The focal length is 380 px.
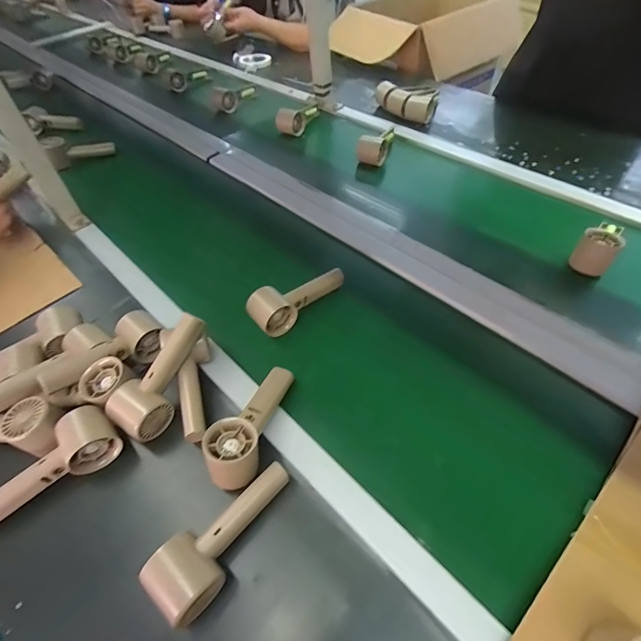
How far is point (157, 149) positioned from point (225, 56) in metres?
0.827

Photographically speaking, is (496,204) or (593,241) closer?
(593,241)

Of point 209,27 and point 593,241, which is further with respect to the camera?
point 209,27

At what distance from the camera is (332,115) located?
43.62 inches

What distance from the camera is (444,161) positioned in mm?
1006

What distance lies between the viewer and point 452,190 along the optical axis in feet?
3.505

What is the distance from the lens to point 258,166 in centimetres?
97.5

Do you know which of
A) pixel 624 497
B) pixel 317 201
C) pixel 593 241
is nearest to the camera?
pixel 624 497

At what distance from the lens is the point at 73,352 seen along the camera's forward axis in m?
0.503

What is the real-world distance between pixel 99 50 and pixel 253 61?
31.54 inches

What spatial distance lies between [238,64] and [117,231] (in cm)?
81.2

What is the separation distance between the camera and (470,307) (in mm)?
690

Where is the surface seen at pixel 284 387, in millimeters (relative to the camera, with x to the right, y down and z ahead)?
(-48, 88, 499)

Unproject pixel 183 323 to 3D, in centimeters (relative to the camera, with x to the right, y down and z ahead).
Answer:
(-17.0, 0.4, 47.3)

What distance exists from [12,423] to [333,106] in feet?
3.409

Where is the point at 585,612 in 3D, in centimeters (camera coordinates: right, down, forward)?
(23.3, 25.7, 33.5)

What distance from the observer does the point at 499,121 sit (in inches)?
39.81

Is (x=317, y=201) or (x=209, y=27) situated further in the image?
(x=209, y=27)

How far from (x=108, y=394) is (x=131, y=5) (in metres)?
2.163

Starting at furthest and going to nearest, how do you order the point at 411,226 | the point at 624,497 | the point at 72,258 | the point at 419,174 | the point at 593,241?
the point at 411,226 → the point at 419,174 → the point at 72,258 → the point at 593,241 → the point at 624,497

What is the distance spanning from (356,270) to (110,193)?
2.251 ft

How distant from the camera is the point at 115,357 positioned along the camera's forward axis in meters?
0.494

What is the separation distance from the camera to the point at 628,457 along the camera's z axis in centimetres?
44.8
